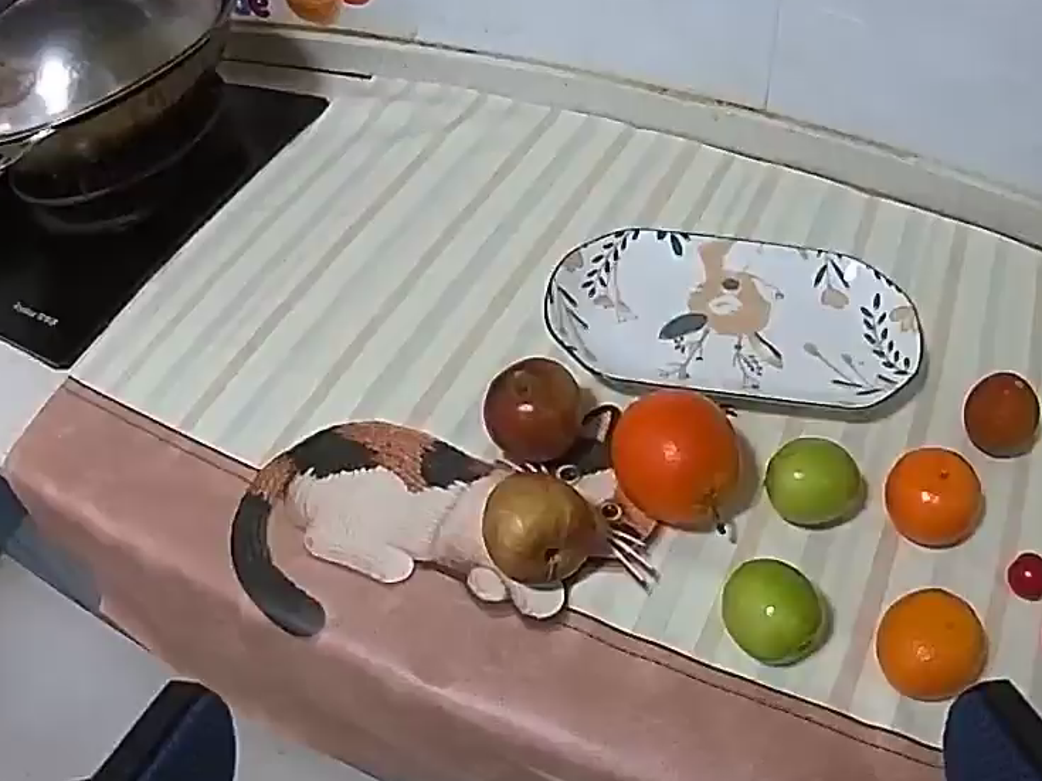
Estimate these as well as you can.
Q: To wedge a folded napkin into the gap between the apple at (x=771, y=607) and the big orange at (x=929, y=632), which side of the big orange at (x=929, y=632) should it go against, from the camera's view: right or left?
A: Left
Q: Rotate the picture so its left edge becomes the top. Is the big orange at (x=929, y=632) now below or above the apple at (x=771, y=607)?
A: Below
Q: Sorting the image centre and the plate at (x=732, y=319) by x descending, which comes first, the centre or the object?
A: The object
